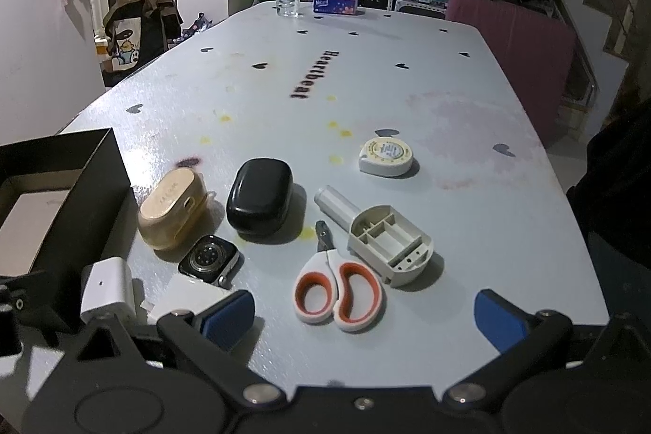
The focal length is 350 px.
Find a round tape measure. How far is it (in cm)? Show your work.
Position in the image: (384, 156)
Endpoints: (361, 151), (412, 162)
Apparent size = √((412 − 361)² + (162 − 151)²) = 52 px
Physical size ≈ 5.2 cm
Depth = focal length × physical size / apparent size = 350 × 5.2 / 52 = 35.0 cm
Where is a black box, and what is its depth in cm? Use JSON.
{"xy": [68, 226], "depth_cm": 17.9}
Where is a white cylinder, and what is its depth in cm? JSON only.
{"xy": [329, 200], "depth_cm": 28.8}
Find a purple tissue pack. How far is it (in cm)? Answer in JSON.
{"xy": [327, 1], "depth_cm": 83.6}
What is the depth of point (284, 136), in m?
0.39
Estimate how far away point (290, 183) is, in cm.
29.3
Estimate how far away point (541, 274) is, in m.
0.28
